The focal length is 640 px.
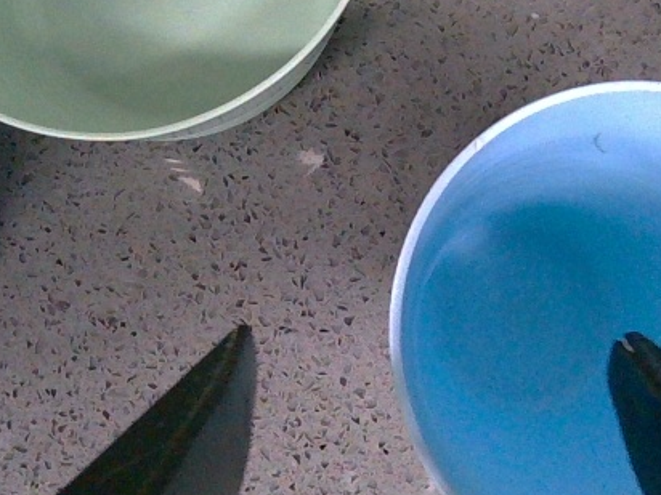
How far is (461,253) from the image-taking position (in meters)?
0.177

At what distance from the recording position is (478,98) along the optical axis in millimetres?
184

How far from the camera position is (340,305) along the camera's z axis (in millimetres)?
180

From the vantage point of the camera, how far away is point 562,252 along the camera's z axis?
0.174 meters

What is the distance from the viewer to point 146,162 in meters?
0.187

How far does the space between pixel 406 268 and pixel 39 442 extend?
0.432ft

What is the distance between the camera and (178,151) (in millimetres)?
187

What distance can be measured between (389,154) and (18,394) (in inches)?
4.82

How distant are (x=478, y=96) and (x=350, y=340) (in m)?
0.080

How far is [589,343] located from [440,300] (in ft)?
0.139

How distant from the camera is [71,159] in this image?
18.9 centimetres

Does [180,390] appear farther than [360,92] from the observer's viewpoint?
No

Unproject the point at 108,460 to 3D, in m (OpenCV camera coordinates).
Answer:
(-0.024, 0.023, 0.073)

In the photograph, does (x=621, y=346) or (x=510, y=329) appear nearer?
(x=621, y=346)

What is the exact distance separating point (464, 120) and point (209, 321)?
9.3cm

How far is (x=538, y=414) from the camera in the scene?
0.167 m

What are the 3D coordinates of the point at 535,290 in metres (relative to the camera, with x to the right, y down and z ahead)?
(0.057, 0.012, 0.175)

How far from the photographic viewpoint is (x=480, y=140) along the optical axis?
0.313 feet

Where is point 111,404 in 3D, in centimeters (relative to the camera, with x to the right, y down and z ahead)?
(-5.9, 4.3, 18.1)

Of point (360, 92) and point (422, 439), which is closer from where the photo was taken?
point (422, 439)

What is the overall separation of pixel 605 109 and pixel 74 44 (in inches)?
5.87
